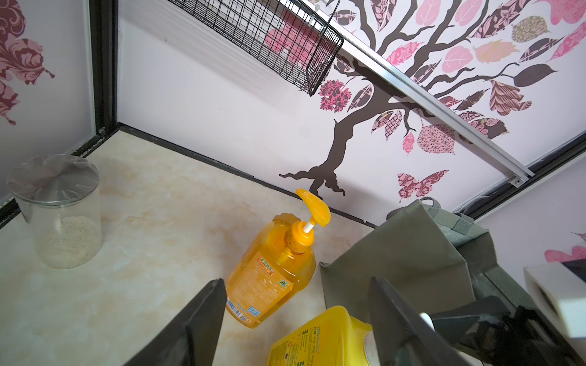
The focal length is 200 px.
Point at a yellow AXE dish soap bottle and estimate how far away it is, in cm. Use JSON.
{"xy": [275, 268], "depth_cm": 26.2}
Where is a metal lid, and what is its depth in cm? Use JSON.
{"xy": [58, 179], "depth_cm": 22.7}
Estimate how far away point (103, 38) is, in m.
0.386
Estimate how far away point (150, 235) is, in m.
0.374
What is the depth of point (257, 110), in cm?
52.6
